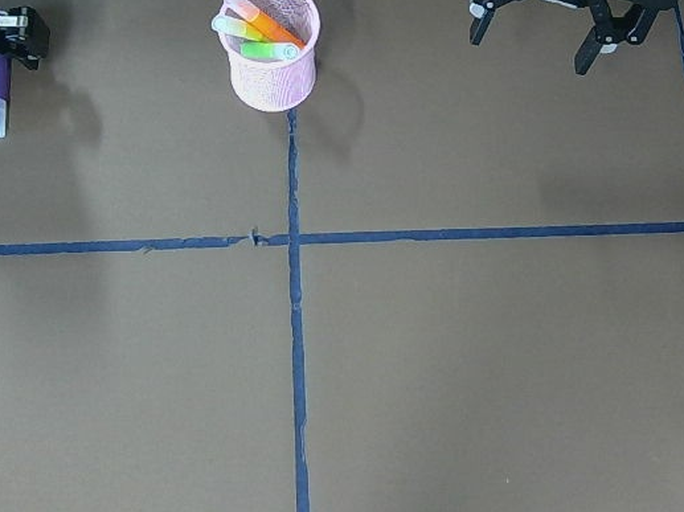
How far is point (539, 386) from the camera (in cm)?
78.9
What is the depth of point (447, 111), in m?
0.889
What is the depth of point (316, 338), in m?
0.797
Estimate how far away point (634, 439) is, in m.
0.777
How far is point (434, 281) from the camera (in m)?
0.822
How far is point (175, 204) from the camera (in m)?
0.844
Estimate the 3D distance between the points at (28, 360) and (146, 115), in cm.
24.6
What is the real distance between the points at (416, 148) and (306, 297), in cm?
17.7
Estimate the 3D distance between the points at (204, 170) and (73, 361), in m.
0.204
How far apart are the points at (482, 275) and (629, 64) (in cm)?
27.4
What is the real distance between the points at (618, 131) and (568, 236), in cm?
12.2
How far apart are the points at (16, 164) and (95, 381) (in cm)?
22.0
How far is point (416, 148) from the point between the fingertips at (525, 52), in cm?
17.2
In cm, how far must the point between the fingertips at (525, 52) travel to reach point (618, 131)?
19.7
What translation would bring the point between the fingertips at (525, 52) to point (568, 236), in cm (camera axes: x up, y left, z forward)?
-16.2, -5.8, 10.1
